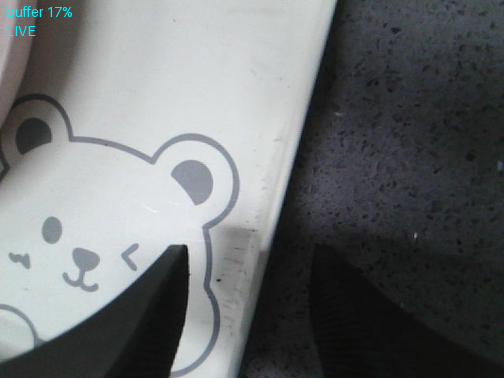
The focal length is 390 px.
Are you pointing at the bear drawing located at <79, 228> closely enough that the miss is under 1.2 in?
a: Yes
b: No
b
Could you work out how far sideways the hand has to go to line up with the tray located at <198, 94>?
Left: 0.8 in.
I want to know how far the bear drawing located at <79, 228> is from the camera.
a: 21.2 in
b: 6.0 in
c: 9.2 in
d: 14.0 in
b
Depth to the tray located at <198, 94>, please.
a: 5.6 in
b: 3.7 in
a
